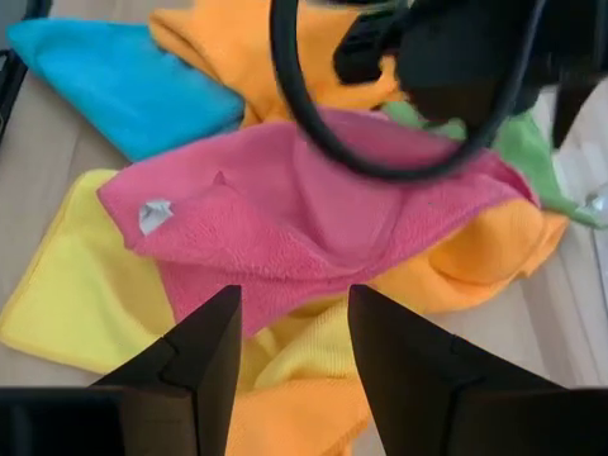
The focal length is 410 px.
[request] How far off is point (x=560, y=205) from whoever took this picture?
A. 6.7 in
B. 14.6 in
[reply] B.
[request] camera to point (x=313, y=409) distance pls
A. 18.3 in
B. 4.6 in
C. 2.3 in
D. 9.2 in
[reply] D.
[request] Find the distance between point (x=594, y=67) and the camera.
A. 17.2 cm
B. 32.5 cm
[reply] A.
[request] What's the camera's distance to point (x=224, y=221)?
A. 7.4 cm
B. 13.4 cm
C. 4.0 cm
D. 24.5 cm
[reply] D.
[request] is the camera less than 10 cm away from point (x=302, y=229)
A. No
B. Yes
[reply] A.
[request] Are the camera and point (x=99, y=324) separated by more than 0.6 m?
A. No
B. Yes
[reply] A.
